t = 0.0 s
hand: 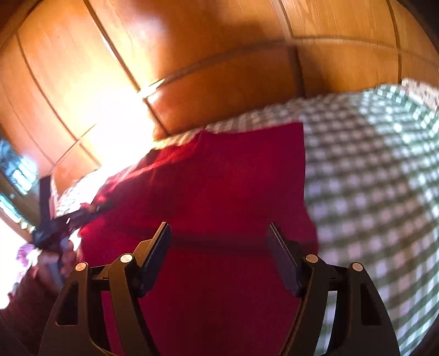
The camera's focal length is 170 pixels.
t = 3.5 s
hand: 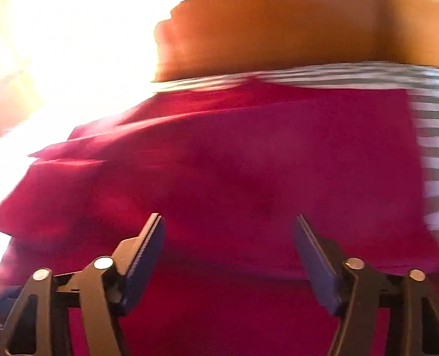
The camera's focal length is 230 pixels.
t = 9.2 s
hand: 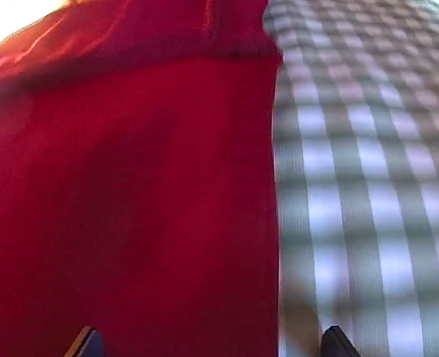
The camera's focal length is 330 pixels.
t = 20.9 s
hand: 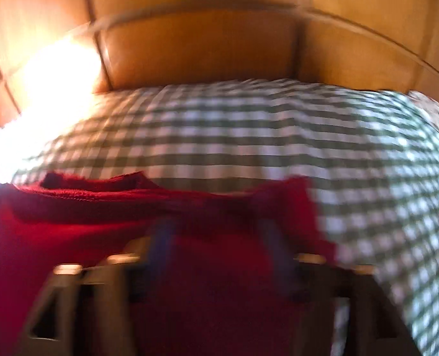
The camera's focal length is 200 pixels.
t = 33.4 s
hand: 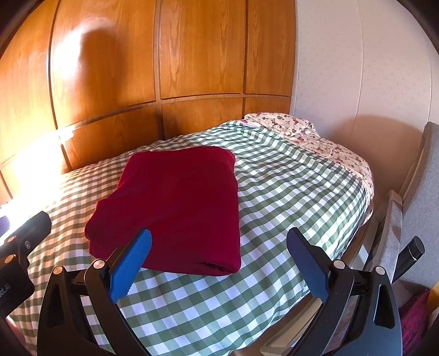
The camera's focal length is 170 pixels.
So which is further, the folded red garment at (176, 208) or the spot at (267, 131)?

The spot at (267, 131).

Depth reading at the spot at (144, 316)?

0.148 m.

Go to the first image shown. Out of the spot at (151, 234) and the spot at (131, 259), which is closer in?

The spot at (131, 259).

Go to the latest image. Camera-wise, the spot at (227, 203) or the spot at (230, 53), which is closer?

The spot at (227, 203).

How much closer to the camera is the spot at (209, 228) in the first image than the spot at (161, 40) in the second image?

0.159 m.

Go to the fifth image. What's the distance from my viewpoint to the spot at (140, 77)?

0.445 m.

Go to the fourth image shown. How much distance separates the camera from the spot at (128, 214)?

0.143 m.

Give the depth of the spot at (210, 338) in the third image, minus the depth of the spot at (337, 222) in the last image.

-0.193 m.

